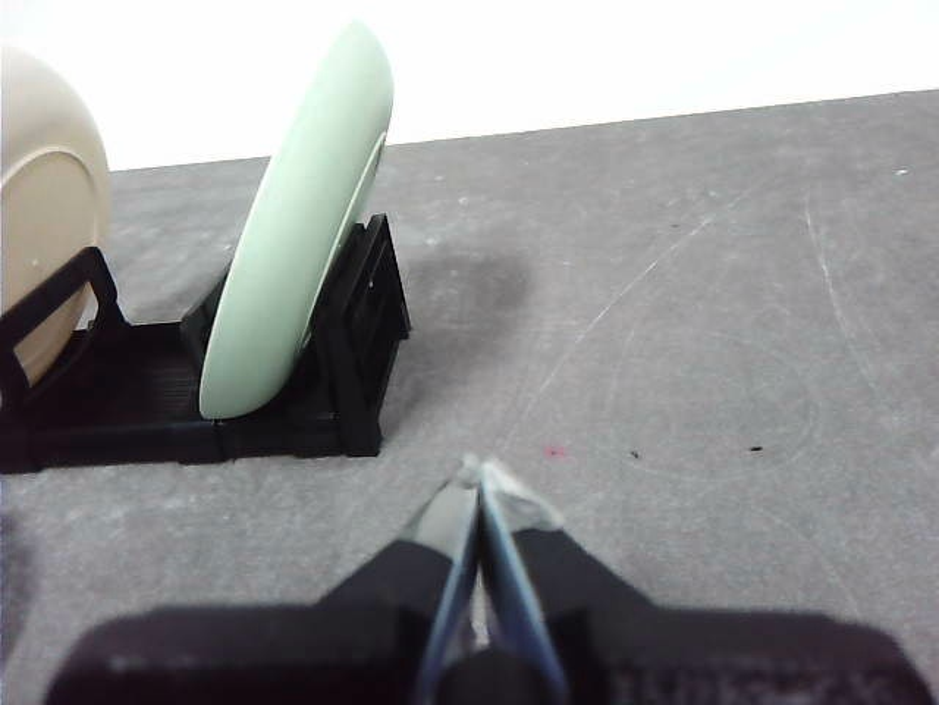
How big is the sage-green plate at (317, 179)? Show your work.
Actual span ≈ 17.3 cm
Opposite edges: (219, 418), (376, 40)
Span in the image = sqrt((376 - 219)^2 + (418 - 40)^2) = 409 px
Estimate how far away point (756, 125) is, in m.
0.649
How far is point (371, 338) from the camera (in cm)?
33.5
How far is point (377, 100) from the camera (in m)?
0.270
